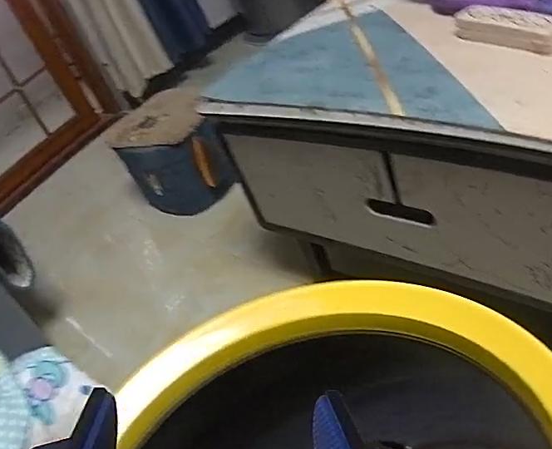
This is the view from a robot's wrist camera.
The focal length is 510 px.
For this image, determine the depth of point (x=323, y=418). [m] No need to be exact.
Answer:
0.11m
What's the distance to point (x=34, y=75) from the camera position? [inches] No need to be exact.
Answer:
78in
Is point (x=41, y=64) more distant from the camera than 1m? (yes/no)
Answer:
yes
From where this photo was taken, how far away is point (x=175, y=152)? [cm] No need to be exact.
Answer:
123cm
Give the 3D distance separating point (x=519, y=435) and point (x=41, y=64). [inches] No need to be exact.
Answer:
89in
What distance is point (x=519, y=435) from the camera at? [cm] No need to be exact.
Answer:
22cm
